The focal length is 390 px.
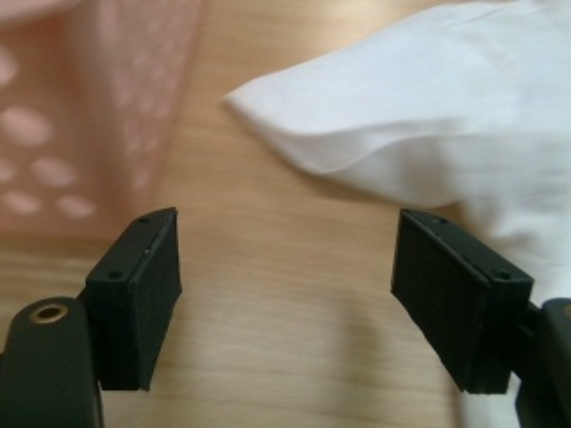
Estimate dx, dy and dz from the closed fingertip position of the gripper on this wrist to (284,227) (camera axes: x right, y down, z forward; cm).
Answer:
(-0.1, -0.3, 2.0)

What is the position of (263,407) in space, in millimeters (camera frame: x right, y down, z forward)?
(-6, 51, 102)

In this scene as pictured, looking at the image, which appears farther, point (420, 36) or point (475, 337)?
point (420, 36)

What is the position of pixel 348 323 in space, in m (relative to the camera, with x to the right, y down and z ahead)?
(0.019, 0.033, 0.117)

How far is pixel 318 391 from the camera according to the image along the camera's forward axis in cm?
10.6

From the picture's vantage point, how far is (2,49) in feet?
0.207

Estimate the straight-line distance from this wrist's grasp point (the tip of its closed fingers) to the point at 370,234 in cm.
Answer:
3.6

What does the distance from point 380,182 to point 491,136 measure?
0.059 metres

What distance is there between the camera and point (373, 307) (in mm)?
121

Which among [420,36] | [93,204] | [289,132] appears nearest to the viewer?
[93,204]

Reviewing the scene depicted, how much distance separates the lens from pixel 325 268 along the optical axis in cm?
12.7

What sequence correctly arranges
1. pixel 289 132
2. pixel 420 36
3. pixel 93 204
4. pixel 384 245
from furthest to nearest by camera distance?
1. pixel 420 36
2. pixel 289 132
3. pixel 384 245
4. pixel 93 204

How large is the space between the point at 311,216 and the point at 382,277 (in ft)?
0.102

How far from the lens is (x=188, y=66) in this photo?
173 mm

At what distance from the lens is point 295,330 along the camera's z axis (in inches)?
4.50

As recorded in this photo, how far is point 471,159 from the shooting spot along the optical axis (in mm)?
156

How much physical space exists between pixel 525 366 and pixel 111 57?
9.7 cm

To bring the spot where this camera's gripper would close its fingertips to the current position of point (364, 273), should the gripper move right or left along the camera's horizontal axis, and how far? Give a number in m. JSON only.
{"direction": "right", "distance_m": 0.025}

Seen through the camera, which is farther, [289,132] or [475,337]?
[289,132]

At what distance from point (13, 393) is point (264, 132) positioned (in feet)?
0.417

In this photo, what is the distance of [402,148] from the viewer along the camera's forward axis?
0.151 meters

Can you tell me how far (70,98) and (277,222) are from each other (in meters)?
0.077

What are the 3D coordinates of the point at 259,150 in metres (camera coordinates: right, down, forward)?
(-0.010, -0.025, 0.152)

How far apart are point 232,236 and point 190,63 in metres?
0.095

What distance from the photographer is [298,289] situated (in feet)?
0.398

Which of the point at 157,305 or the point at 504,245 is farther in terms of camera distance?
the point at 504,245

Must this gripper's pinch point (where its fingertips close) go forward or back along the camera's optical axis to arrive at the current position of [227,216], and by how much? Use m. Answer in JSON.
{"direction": "forward", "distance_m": 0.020}
